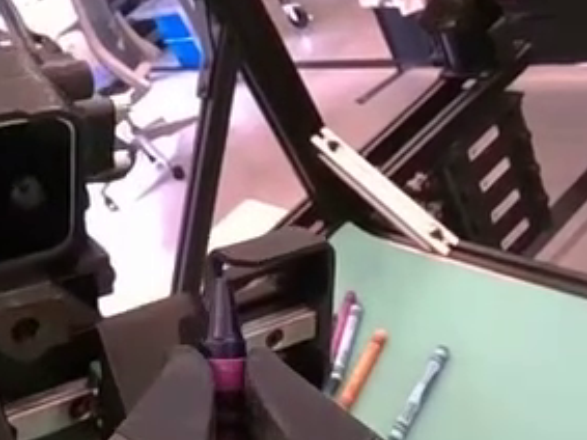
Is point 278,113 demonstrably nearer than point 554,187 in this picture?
Yes

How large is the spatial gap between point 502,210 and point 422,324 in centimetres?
26.8

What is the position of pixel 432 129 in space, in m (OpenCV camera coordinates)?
(0.130, -0.087, 0.697)

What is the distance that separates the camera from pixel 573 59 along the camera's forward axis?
7.749ft

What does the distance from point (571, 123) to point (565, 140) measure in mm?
95

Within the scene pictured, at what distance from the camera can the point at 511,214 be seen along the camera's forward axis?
0.776m

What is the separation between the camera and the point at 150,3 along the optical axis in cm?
321.6

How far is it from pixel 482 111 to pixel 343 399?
35.8cm

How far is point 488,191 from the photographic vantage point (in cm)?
74.7

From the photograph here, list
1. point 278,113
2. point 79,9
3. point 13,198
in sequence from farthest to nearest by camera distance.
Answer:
1. point 79,9
2. point 278,113
3. point 13,198

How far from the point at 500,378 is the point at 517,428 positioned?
42 millimetres

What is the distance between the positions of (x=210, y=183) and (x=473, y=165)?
0.297 m

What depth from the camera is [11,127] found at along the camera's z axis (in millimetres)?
168

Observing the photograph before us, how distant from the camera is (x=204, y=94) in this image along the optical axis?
55.0 cm

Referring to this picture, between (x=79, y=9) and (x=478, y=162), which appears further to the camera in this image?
(x=79, y=9)

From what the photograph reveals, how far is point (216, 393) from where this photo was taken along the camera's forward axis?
0.301 feet

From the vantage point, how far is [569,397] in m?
0.451

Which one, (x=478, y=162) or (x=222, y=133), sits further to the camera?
(x=478, y=162)

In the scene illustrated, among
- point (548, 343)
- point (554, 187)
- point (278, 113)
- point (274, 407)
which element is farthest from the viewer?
point (554, 187)

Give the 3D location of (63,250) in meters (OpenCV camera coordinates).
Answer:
(-0.069, 0.009, 0.192)

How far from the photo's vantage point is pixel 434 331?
21.02 inches

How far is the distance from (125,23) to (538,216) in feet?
8.701

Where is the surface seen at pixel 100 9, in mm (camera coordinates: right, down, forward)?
(-874, -955, 2995)
